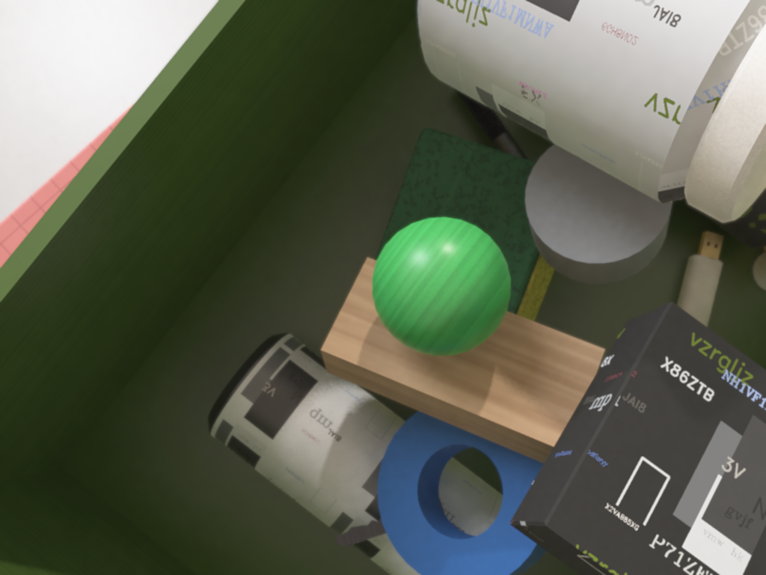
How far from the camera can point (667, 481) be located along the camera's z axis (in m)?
0.240

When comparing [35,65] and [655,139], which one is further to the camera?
[35,65]

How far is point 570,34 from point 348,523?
203 millimetres

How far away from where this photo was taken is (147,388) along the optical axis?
389 mm

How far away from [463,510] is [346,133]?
18.0 centimetres

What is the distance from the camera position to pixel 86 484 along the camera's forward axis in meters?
0.384

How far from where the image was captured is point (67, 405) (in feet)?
1.094

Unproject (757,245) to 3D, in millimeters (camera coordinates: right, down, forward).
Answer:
(159, -18, 366)

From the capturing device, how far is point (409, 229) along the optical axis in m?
0.258

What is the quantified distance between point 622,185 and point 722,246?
0.132 metres

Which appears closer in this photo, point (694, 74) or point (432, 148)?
point (694, 74)

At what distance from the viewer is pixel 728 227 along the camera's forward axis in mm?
368

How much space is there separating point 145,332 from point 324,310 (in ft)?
0.264

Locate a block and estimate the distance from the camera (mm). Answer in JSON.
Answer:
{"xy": [475, 385], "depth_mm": 274}

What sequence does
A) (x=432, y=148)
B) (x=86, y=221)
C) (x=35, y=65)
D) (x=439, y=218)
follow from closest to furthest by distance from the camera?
(x=86, y=221) < (x=439, y=218) < (x=432, y=148) < (x=35, y=65)

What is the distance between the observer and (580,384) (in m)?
0.274

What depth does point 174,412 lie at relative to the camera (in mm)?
388

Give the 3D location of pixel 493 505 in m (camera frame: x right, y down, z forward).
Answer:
(0.044, 0.087, 0.342)
